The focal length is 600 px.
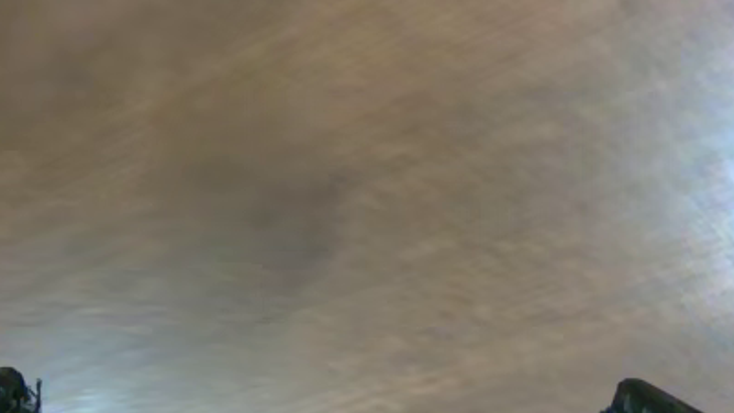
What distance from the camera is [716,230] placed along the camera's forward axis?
157 mm

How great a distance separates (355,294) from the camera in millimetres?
172

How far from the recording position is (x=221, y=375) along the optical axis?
18.3cm

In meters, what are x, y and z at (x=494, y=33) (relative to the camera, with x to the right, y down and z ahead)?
(0.032, -0.043, 0.151)

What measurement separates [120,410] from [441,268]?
0.376 feet

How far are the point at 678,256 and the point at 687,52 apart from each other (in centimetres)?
5.1

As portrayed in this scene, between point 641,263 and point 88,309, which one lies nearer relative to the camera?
point 641,263

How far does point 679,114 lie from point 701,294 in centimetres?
4.8

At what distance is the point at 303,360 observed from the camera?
0.587ft

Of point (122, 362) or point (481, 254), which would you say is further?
point (122, 362)

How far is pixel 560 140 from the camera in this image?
0.511ft

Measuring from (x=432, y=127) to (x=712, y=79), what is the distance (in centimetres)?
6.8

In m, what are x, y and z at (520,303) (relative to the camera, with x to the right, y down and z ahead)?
(0.041, 0.026, 0.167)

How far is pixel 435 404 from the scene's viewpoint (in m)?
0.18

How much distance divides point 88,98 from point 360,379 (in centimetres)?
11.5

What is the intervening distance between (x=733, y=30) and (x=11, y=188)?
202 millimetres

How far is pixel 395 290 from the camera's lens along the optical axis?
0.17m

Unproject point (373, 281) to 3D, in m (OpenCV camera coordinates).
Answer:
(0.001, 0.021, 0.170)

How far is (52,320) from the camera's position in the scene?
0.610ft

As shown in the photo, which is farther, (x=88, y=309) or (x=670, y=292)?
(x=88, y=309)

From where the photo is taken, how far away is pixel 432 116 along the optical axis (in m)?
0.16
